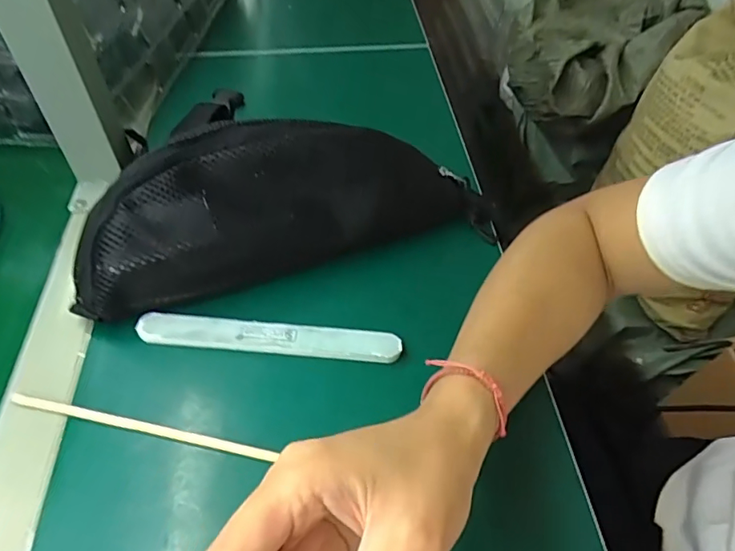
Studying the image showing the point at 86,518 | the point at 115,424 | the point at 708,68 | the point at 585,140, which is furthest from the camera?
the point at 585,140

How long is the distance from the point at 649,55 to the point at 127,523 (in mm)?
1129

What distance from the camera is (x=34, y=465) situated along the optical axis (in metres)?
0.298

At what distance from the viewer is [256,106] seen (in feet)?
2.096

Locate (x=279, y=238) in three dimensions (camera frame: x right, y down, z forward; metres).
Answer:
(-0.062, -0.026, 0.369)

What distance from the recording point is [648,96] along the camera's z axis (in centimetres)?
95.3

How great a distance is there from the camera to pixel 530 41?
43.79 inches

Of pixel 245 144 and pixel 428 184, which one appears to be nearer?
pixel 245 144

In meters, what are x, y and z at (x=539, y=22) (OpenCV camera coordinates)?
(0.364, -0.537, 1.110)

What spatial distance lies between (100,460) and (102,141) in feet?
0.821

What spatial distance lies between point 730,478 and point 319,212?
0.362 meters

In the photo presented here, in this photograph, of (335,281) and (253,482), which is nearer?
(253,482)

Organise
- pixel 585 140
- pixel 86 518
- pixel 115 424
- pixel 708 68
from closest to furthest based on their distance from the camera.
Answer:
pixel 86 518 < pixel 115 424 < pixel 708 68 < pixel 585 140

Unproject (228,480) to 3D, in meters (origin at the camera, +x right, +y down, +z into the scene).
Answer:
(-0.079, 0.116, 0.295)

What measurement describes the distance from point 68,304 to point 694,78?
95.8 cm

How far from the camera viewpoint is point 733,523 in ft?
1.154

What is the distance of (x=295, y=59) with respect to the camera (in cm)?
59.9

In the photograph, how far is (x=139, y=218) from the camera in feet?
1.099

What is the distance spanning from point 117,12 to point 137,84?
6.5 centimetres

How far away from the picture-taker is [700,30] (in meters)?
0.917

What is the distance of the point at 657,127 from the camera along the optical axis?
921 millimetres

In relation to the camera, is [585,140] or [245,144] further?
[585,140]

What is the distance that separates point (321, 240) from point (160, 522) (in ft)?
0.657
